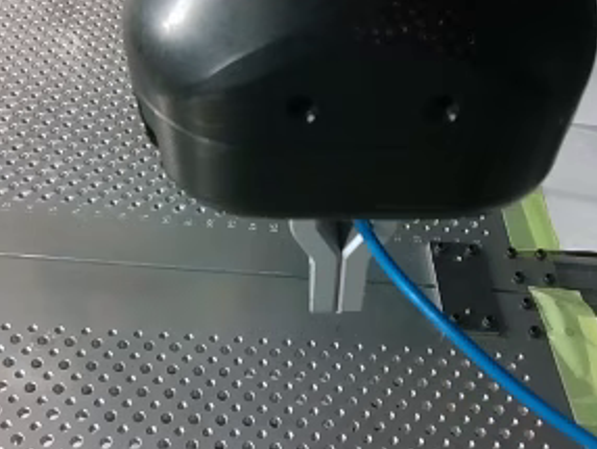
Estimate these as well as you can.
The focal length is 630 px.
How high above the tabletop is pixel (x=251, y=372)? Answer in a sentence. It's 0.0 centimetres up.
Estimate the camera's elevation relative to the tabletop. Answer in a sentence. The camera is at 44.4 centimetres.
